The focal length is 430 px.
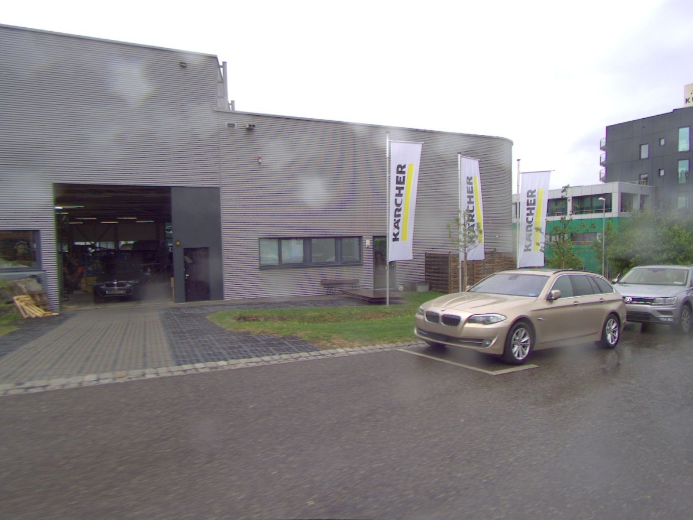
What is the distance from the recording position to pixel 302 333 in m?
8.05

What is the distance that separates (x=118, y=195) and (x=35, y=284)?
811 cm

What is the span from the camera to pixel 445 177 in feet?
73.0

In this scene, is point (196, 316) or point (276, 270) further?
point (276, 270)

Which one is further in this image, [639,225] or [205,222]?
[639,225]

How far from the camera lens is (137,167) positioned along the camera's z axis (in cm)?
1595

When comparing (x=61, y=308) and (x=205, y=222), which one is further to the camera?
(x=205, y=222)

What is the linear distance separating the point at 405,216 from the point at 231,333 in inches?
342

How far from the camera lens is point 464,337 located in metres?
6.73

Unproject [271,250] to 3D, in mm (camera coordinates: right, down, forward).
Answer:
(-3288, -400, 18542)

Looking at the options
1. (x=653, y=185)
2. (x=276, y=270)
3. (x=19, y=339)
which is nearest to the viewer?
(x=19, y=339)

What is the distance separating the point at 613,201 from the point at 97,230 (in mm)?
59158

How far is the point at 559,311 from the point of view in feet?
24.7

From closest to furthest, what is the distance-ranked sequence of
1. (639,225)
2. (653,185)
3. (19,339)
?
(19,339) < (639,225) < (653,185)

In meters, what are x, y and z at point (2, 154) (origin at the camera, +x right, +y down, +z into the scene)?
(-11.83, -3.50, 14.12)

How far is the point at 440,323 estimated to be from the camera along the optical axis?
22.8ft

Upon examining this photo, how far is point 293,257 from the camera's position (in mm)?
19052

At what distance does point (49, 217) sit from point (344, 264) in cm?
1183

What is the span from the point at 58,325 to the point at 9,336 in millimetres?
1741

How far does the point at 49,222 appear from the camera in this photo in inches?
583

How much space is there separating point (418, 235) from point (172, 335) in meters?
15.6

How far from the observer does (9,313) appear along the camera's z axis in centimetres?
1217

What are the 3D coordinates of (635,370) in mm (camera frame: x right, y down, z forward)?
(6949, 2561, 10622)
